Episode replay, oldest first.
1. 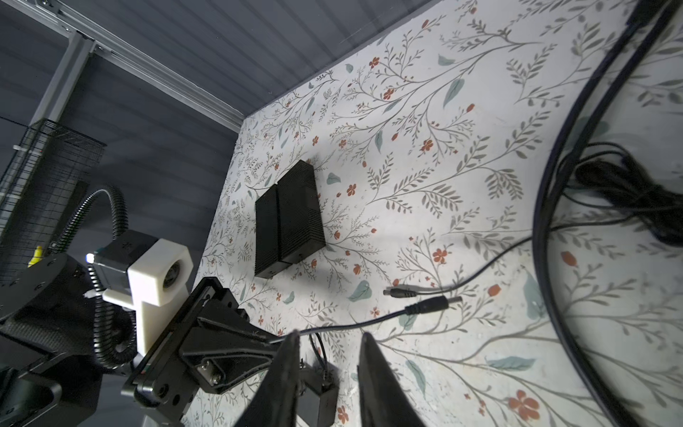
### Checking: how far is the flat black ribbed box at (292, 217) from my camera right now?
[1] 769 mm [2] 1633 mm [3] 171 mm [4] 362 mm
4

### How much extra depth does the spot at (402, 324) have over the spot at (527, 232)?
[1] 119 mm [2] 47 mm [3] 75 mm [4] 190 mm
2

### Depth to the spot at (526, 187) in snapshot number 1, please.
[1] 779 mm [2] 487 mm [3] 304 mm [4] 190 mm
4

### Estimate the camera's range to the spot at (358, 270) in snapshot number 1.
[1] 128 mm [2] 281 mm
2

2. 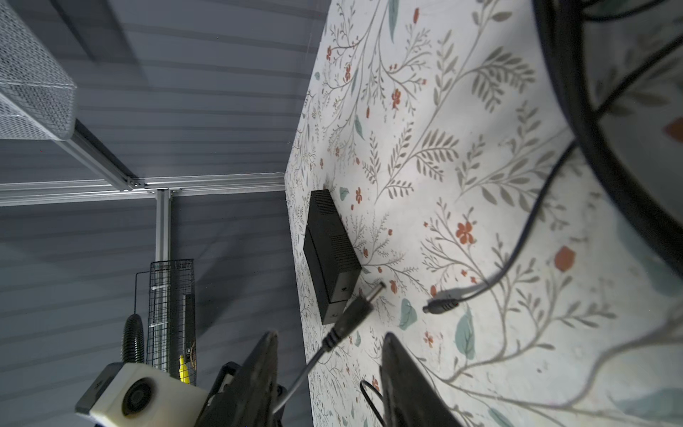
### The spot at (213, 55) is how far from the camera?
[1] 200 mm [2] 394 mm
2

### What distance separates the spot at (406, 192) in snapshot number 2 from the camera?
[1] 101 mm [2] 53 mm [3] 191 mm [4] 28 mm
3

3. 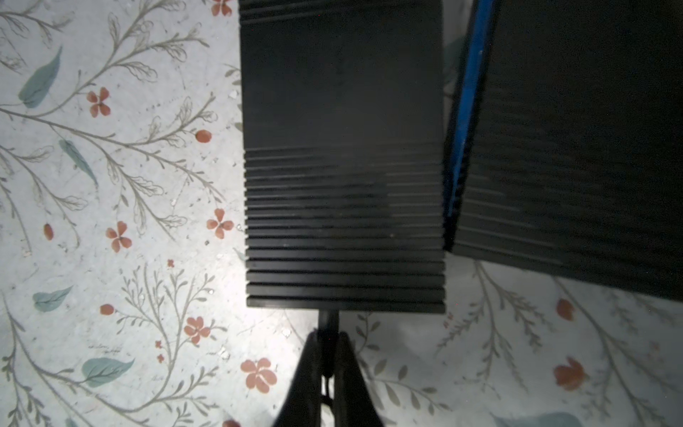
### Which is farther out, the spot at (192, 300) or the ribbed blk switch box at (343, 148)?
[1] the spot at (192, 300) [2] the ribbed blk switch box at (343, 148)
1

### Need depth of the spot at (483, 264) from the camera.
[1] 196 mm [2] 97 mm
2

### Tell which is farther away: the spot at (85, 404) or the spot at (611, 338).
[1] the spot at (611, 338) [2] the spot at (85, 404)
2

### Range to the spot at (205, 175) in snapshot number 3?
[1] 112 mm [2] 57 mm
1

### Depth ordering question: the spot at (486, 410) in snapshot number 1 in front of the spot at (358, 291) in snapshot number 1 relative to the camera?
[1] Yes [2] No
1

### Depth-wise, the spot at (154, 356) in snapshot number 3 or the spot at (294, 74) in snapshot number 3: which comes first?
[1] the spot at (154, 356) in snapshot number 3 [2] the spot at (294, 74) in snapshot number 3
2

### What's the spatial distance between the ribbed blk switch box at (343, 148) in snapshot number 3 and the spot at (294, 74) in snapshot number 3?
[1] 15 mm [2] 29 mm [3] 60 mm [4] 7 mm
2

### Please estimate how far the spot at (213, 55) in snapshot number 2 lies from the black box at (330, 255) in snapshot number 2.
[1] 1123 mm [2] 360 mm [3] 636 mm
2

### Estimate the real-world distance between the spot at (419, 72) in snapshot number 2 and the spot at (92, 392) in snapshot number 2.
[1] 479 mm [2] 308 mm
2

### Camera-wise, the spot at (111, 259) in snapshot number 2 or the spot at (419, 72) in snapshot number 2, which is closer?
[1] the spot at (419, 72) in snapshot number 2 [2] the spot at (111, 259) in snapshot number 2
1

